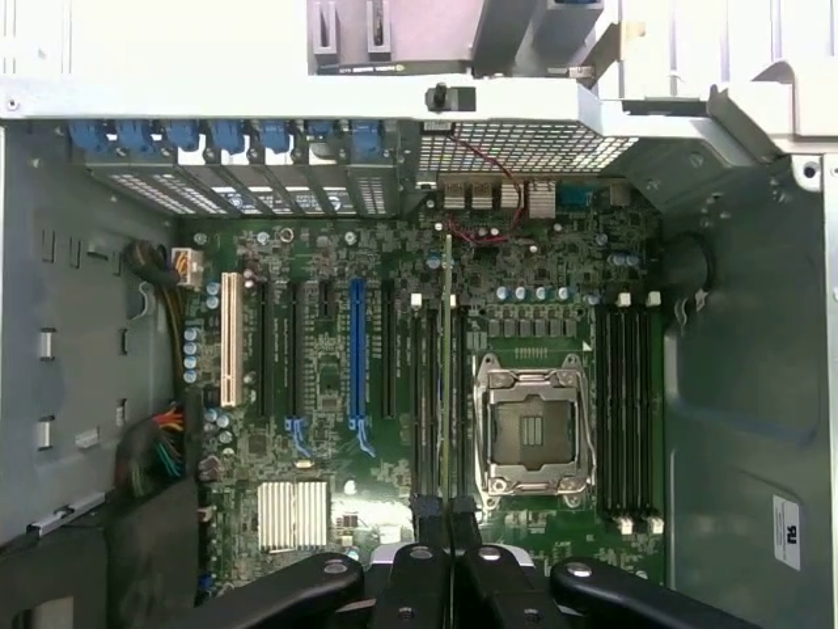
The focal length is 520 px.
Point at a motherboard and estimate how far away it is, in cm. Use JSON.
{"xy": [333, 346], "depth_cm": 34.3}
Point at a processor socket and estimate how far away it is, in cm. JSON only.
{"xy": [533, 448], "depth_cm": 34.2}
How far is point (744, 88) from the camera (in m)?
0.207
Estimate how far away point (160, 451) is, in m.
0.298
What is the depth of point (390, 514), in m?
0.341
